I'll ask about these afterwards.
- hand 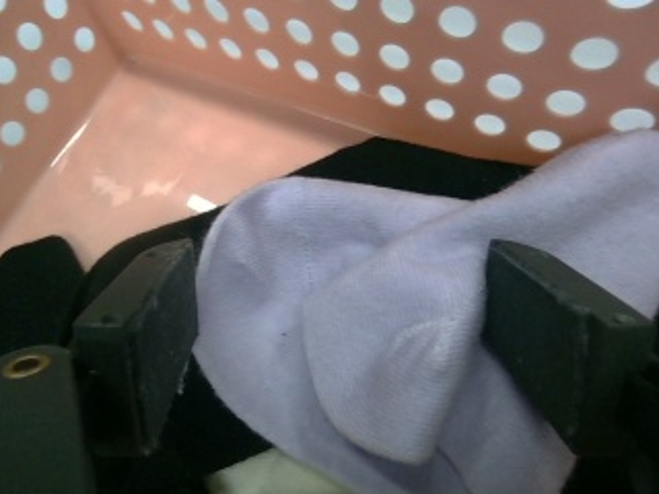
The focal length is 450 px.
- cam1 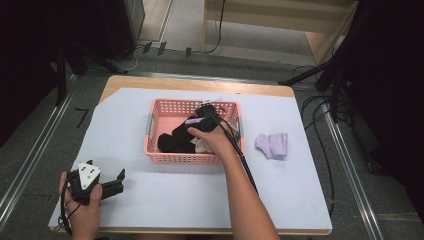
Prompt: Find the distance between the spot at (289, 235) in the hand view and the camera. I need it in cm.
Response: From where the picture was taken, the spot at (289, 235) in the hand view is about 11.4 cm away.

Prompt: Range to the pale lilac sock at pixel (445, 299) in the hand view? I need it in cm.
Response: The depth at the pale lilac sock at pixel (445, 299) in the hand view is 9.3 cm.

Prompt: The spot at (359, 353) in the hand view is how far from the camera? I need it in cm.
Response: The range from the camera to the spot at (359, 353) in the hand view is 9.7 cm.

